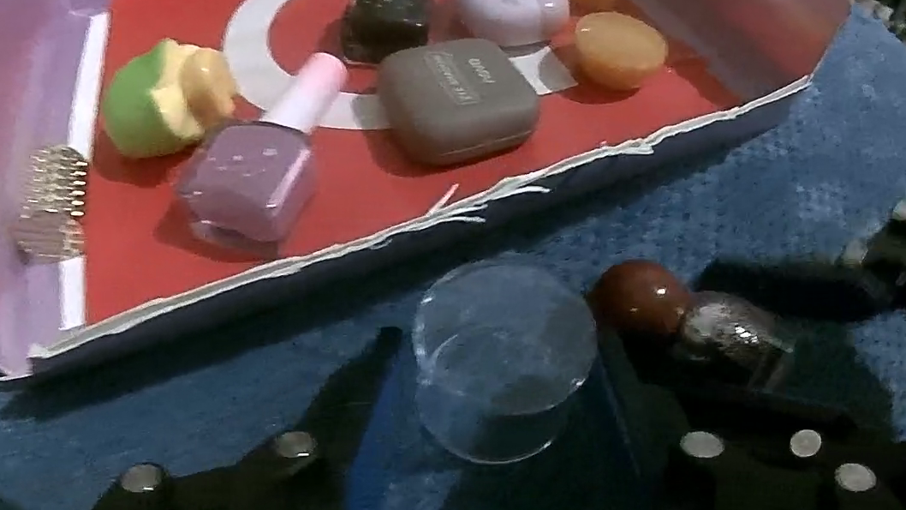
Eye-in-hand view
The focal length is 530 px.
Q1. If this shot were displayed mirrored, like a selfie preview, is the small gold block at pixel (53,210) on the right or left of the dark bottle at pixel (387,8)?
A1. right

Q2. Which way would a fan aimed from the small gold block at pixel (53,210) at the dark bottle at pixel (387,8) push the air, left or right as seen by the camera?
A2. right

